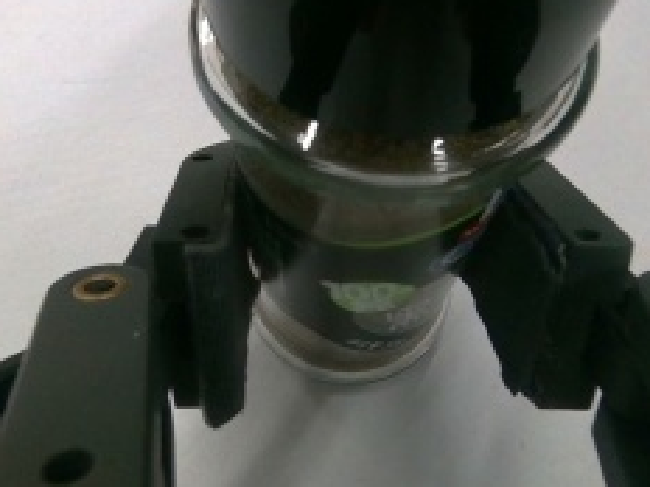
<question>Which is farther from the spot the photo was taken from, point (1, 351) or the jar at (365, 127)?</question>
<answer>point (1, 351)</answer>
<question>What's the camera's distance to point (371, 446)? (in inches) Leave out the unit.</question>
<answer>4.7</answer>
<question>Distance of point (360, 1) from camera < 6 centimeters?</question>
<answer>Yes</answer>
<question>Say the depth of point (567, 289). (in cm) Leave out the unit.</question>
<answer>6.4</answer>
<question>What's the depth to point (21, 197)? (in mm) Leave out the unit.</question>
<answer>143</answer>
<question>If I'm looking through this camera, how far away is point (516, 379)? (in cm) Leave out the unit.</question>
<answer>7.4</answer>
